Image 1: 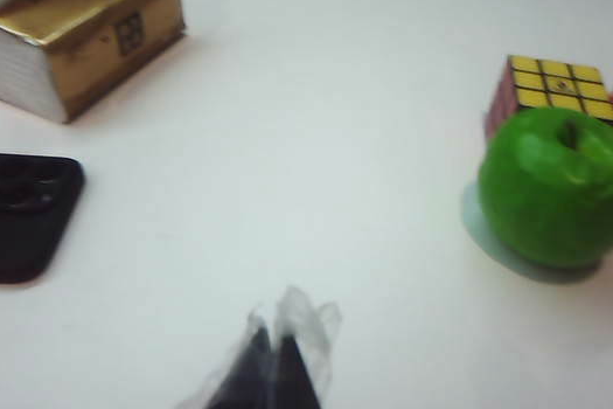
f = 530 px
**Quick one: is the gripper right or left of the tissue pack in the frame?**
right

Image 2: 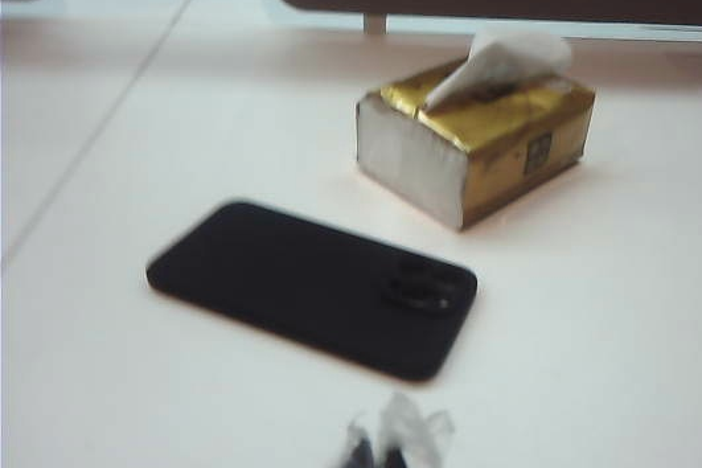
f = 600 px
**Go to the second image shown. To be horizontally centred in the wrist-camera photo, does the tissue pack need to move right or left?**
left

